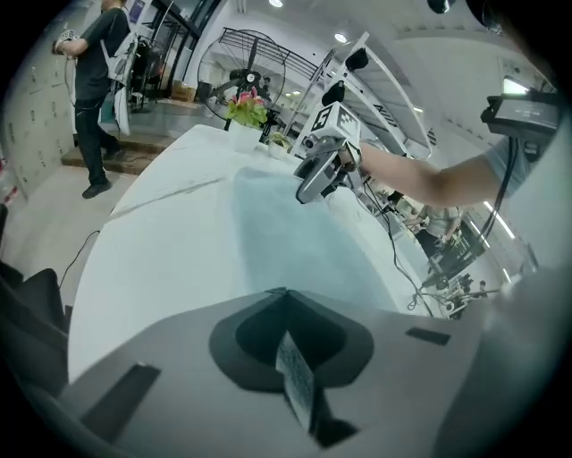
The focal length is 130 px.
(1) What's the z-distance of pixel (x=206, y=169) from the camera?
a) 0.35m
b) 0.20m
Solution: b
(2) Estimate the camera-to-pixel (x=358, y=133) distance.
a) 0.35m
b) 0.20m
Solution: b
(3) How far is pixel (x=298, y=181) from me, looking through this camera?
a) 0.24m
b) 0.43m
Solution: a
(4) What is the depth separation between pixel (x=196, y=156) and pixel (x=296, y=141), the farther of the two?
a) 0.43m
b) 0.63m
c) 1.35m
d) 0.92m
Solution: d
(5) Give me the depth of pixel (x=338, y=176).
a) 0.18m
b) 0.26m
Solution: b
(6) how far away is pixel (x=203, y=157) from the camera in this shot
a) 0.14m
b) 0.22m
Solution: b
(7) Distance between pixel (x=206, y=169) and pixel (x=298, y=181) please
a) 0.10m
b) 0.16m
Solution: b
